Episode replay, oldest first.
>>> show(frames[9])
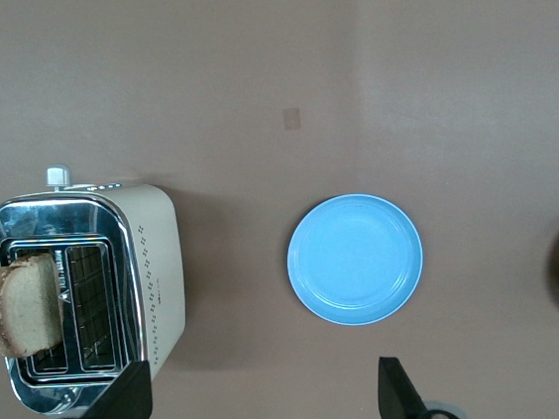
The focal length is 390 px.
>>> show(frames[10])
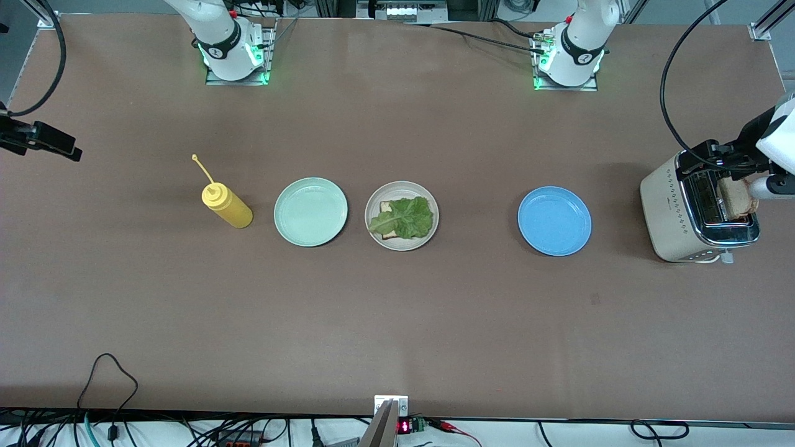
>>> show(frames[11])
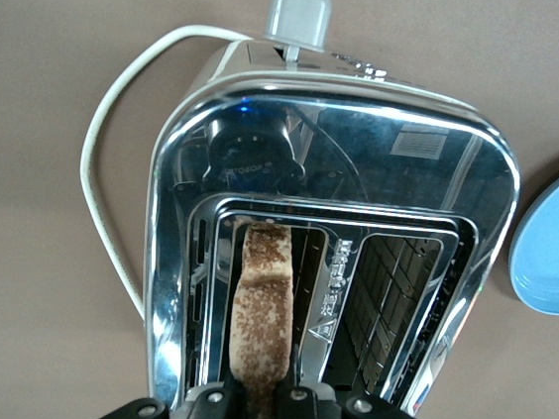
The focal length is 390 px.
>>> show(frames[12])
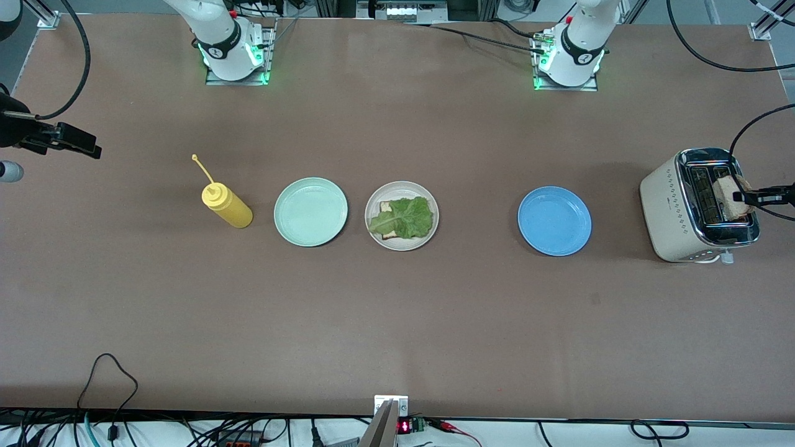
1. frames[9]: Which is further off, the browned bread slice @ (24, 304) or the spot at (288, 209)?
It's the spot at (288, 209).
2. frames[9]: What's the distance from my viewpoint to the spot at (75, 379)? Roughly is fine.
42 cm from the camera.
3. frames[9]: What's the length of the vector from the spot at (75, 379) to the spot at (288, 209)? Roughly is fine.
About 34 cm, straight-line.
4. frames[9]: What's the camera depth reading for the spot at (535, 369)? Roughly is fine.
Close to 60 cm.
